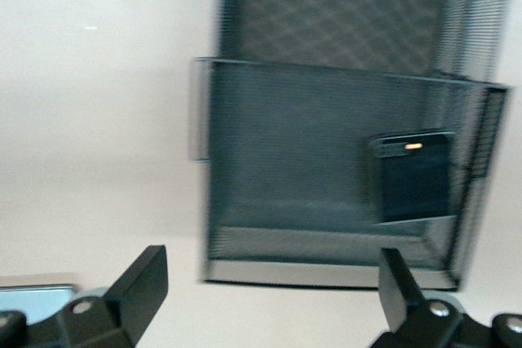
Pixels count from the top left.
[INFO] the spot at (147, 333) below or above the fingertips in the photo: Below.
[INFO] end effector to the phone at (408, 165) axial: 15.1 centimeters.
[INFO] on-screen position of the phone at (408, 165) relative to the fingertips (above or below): Above.
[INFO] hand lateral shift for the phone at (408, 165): Right by 10.6 centimeters.
